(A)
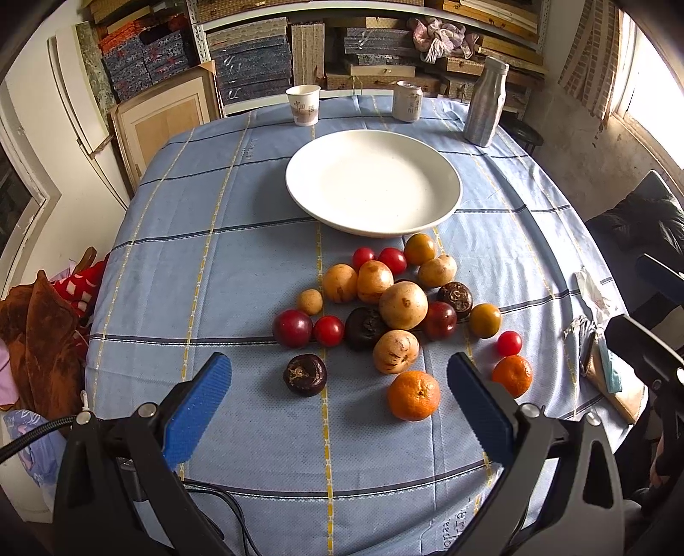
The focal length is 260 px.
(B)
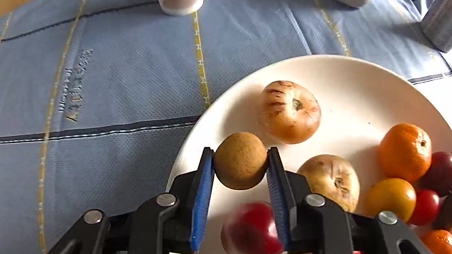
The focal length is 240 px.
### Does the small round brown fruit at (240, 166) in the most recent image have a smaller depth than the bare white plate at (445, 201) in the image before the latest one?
Yep

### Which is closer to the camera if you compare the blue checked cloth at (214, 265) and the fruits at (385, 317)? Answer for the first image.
The fruits

